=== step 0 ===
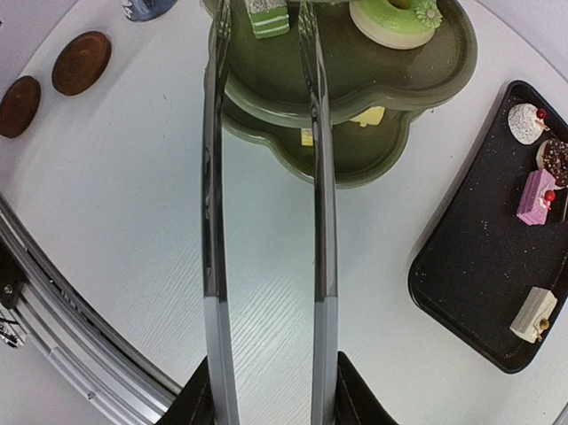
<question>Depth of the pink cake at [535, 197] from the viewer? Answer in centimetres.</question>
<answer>about 27.8 cm</answer>
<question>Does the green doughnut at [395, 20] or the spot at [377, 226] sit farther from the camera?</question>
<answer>the spot at [377, 226]</answer>
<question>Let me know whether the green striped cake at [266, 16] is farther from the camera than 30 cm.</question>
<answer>no</answer>
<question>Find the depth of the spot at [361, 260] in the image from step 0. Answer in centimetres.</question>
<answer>about 31.8 cm</answer>
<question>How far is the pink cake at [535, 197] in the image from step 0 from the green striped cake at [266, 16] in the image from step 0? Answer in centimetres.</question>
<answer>about 35.4 cm</answer>
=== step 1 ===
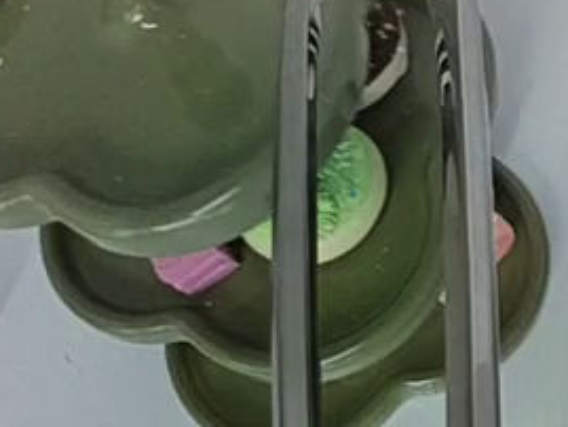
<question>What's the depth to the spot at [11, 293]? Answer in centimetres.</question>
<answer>about 53.3 cm</answer>
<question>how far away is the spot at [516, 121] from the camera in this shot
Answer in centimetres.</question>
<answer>about 46.6 cm</answer>
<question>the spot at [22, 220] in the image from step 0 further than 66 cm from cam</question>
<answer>no</answer>
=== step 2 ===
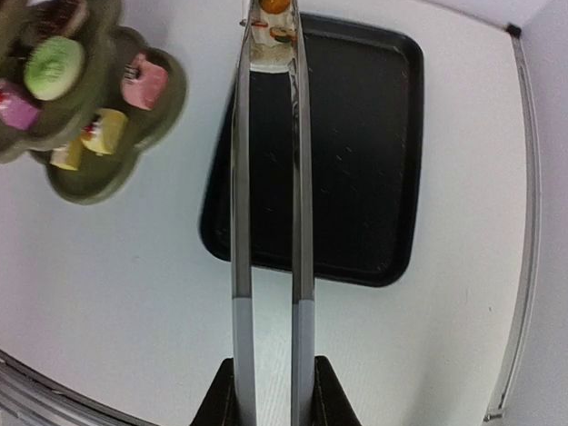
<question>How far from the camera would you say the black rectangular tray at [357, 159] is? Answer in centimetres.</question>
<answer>about 37.0 cm</answer>
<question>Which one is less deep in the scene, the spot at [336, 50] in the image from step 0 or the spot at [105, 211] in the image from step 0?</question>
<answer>the spot at [336, 50] in the image from step 0</answer>
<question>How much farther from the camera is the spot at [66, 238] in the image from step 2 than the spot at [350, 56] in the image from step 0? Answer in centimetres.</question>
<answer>16.3 cm</answer>
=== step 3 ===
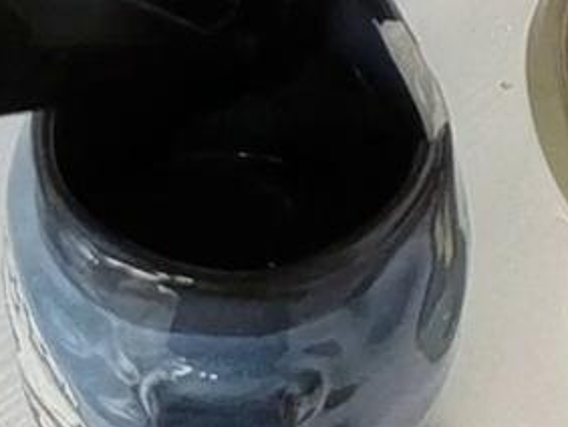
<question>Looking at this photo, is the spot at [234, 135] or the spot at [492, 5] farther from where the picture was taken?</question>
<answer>the spot at [492, 5]</answer>
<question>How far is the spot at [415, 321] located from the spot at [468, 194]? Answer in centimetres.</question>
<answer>about 16.5 cm</answer>
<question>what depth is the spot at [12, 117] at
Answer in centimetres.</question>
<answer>about 23.7 cm</answer>
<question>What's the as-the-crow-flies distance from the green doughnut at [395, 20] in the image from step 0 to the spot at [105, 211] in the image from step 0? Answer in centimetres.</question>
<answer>about 36.4 cm</answer>
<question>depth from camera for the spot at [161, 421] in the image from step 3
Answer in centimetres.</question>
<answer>about 7.1 cm</answer>
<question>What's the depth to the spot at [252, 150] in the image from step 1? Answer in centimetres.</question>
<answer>about 21.0 cm</answer>
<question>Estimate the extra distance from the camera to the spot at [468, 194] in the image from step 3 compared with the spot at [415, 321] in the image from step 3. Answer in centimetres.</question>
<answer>about 15.6 cm</answer>
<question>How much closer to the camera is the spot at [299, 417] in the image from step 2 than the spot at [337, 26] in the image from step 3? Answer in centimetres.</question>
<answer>3.5 cm</answer>
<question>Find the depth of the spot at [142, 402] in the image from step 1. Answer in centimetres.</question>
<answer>about 46.2 cm</answer>
